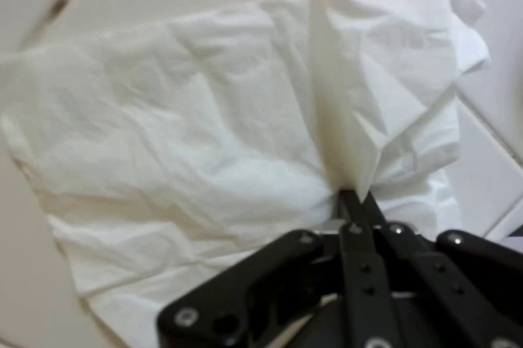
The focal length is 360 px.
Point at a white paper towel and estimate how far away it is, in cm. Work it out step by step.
Position in the image: (195, 122)
Edge pixels: (43, 208), (457, 119)
Size in the image = sqrt((457 - 43)^2 + (208 - 119)^2) = 423 px
Physical size: about 18.2 cm
Depth = focal length * physical size / size in the image = 360 * 18.2 / 423 = 15.5 cm
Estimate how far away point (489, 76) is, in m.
0.169
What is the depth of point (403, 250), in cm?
11.3
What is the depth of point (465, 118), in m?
0.174
